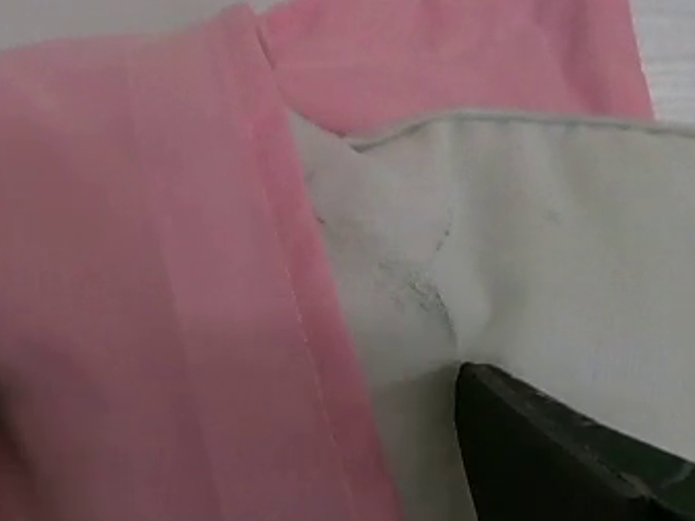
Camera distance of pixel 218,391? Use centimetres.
15.2 cm

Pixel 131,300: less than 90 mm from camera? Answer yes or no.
No

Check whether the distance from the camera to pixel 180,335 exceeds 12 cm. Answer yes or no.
Yes

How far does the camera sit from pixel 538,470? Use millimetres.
111 mm

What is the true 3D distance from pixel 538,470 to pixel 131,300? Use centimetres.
8.1 cm

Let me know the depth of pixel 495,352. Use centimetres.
17.6 cm

